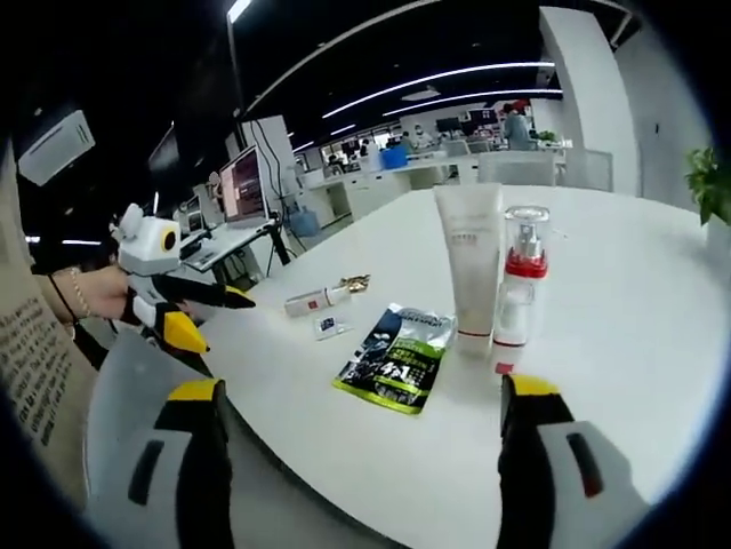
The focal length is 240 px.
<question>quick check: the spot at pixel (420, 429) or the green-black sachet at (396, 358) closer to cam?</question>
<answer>the spot at pixel (420, 429)</answer>
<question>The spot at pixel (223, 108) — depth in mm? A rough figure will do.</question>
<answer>413 millimetres</answer>
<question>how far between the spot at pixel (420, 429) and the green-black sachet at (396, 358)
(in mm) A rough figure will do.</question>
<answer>99 millimetres</answer>
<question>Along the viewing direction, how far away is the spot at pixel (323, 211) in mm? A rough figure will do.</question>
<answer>3840 millimetres</answer>
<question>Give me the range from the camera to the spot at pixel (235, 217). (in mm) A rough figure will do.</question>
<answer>772 millimetres</answer>
